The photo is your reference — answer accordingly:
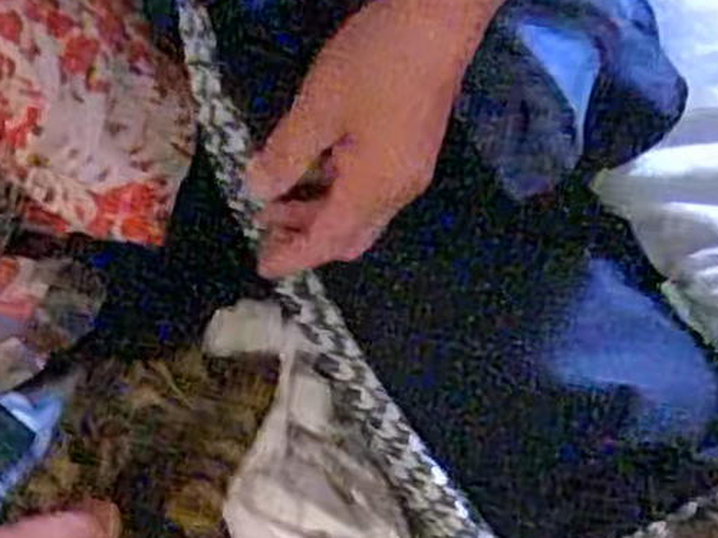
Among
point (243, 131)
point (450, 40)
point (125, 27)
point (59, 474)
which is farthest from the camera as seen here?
point (125, 27)

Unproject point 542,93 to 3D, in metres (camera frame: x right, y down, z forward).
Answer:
(0.082, -0.079, 0.497)

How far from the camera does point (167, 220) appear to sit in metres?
0.626

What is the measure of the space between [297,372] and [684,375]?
0.208 m

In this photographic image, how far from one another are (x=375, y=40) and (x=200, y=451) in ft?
0.774

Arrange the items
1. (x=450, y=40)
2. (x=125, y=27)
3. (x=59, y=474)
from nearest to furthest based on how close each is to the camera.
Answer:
(x=450, y=40) < (x=59, y=474) < (x=125, y=27)

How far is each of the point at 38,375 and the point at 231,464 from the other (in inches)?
4.96

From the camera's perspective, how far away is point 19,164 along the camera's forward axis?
60.8cm

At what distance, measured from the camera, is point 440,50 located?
0.487 m

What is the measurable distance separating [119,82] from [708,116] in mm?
334

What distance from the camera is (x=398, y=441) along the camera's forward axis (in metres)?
0.575

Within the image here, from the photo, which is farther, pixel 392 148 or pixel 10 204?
pixel 10 204

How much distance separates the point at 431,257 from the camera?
1.857ft

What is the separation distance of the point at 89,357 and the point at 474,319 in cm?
22.4

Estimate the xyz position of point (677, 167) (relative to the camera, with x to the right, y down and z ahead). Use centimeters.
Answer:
(15.8, -5.1, 55.7)

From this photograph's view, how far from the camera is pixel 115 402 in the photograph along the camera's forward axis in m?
0.547

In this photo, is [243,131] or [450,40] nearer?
[450,40]

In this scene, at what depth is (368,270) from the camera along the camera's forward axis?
0.569 meters

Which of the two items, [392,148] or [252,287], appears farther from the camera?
[252,287]

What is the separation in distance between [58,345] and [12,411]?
4.7 cm

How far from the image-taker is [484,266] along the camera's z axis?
560 mm

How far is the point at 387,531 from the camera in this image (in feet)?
2.082

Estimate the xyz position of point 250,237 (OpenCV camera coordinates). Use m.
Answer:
(-0.066, -0.019, 0.634)
